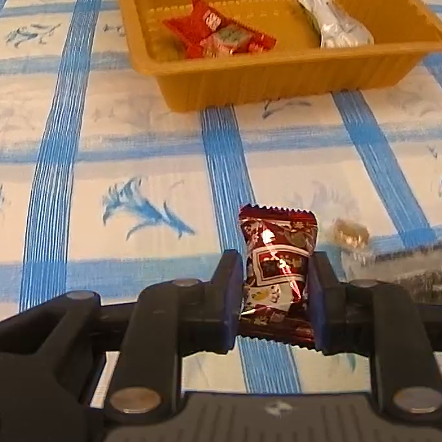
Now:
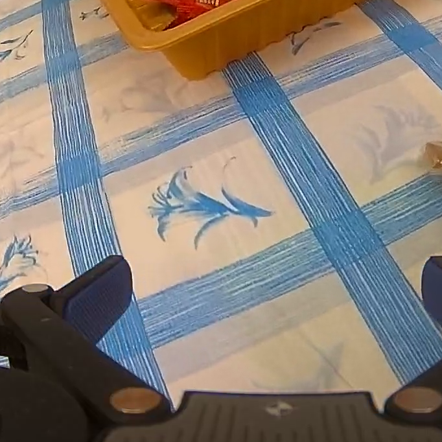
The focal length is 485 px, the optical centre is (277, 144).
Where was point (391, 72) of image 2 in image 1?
[335, 156]
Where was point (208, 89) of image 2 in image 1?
[183, 123]
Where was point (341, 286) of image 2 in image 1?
hidden
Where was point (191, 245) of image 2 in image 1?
[124, 236]
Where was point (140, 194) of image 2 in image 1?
[99, 184]
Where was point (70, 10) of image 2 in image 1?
[97, 19]
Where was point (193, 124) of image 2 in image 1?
[161, 145]
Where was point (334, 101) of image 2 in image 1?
[279, 164]
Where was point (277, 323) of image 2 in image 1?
hidden
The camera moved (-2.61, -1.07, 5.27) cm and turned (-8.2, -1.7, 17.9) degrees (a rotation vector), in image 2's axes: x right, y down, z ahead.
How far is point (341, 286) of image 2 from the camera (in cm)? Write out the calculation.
In image 1: hidden, so can't triangulate
Depth by eye ≈ 21.3 cm
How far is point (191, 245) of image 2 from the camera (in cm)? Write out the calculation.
In image 1: (124, 236)
Lens distortion: too large to triangulate
Depth by eye ≈ 23.5 cm
